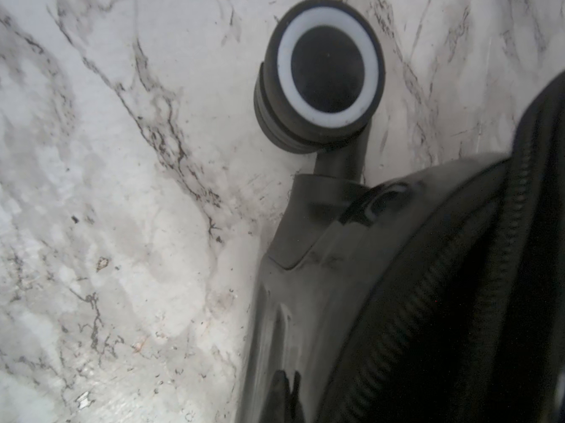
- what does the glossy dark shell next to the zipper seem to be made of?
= hard plastic
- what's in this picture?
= a close-up of part of a black suitcase, with a caster wheel and an open zipper showing, on a white marble-patterned surface.
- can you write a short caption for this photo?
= a black zippered case with a caster wheel on a marbled surface.
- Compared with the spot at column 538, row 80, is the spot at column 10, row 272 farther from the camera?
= nope
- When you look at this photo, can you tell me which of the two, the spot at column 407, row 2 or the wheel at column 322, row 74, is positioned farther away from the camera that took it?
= spot at column 407, row 2
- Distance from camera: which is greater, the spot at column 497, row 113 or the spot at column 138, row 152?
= spot at column 497, row 113
